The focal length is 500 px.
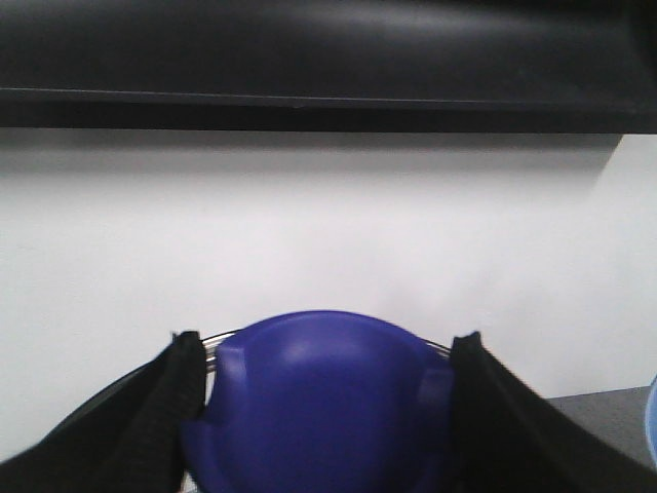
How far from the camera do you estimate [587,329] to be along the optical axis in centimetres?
52.8

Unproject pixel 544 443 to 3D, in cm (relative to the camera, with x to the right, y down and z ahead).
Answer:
(3.1, 3.1, 7.3)

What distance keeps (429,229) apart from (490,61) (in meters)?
0.151

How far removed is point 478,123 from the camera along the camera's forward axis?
349 millimetres

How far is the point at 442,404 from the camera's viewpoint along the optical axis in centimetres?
10.5

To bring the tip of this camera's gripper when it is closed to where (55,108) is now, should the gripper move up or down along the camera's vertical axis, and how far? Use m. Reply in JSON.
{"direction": "up", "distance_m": 0.098}

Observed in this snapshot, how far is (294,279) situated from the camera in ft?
1.418

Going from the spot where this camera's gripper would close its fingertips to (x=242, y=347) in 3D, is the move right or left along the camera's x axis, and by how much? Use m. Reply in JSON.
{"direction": "left", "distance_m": 0.019}

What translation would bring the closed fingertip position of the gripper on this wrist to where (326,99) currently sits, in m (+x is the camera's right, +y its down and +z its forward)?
(-0.001, -0.112, 0.198)

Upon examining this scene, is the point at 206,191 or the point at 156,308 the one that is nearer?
the point at 206,191

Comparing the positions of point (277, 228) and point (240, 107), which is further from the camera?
point (277, 228)

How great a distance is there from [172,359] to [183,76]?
245 millimetres

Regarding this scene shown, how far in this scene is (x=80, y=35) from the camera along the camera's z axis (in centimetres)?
28.9

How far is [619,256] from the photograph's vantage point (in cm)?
50.0

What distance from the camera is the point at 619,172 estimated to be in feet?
1.523

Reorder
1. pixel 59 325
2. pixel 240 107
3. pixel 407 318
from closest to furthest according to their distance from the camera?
1. pixel 240 107
2. pixel 59 325
3. pixel 407 318

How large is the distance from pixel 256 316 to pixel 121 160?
6.63 inches

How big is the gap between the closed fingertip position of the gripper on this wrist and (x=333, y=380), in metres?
0.003

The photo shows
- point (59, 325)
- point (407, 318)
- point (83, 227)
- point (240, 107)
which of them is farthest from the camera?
point (407, 318)

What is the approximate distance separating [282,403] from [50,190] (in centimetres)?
31.9

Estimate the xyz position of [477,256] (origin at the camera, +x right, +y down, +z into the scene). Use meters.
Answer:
(0.136, 0.028, 0.465)

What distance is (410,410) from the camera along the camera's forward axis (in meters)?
0.109

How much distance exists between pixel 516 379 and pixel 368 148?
32.4 cm

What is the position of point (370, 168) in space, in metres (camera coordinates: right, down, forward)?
(0.033, -0.046, 0.410)

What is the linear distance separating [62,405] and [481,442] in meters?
0.435

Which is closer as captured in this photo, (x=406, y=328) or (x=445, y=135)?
(x=445, y=135)

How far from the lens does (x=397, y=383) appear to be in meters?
0.114
